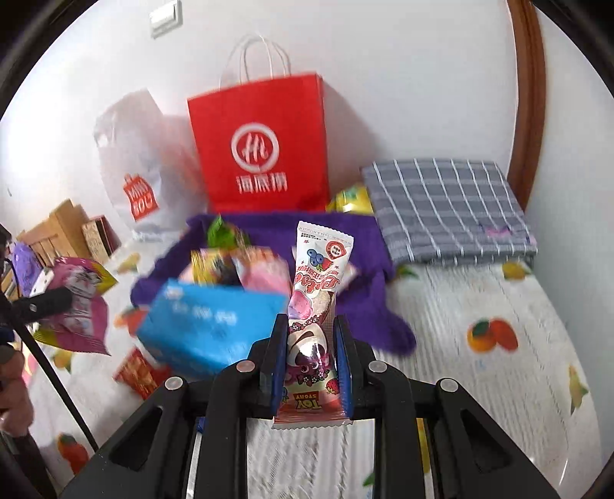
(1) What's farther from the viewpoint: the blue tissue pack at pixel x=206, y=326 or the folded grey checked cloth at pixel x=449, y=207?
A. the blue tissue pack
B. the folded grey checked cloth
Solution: B
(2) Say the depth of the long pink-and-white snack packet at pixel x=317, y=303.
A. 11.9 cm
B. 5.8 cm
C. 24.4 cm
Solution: A
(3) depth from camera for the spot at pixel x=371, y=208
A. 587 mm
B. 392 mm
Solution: B
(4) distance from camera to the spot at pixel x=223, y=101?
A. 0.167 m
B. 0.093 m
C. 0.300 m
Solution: C
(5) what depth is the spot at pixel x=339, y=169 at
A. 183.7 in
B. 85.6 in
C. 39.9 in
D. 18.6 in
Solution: D
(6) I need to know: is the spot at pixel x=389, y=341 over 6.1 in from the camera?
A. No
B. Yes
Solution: B
